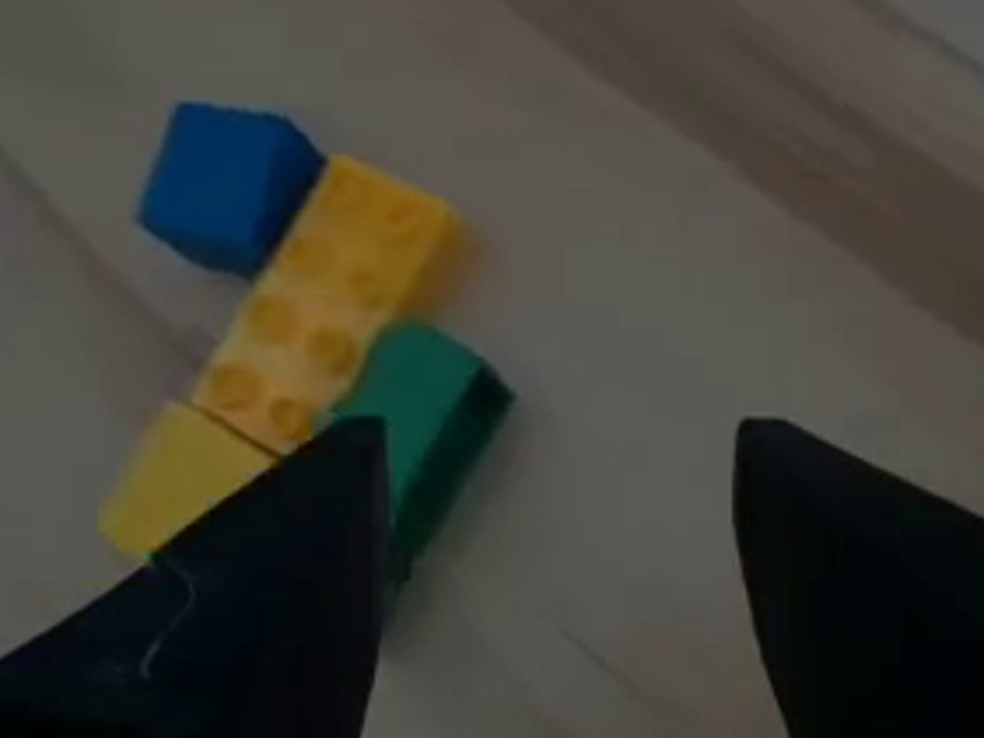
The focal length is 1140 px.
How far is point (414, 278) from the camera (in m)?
0.240
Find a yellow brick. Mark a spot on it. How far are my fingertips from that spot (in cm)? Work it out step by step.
Where the fingertips would meet: pixel (574, 458), depth ≈ 10.9 cm
Yellow brick: pixel (369, 257), depth ≈ 24.3 cm
Ahead = object depth - fingertip depth = 24.3 - 10.9 = 13.4 cm
Right of the fingertips ≈ -3.1 cm
Down from the fingertips ≈ -2.0 cm
Total distance = √(ahead² + right² + down²) = √(13.4² + (-3.1)² + (-2.0)²) = 13.9 cm
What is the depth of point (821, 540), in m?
0.085
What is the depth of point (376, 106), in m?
0.279
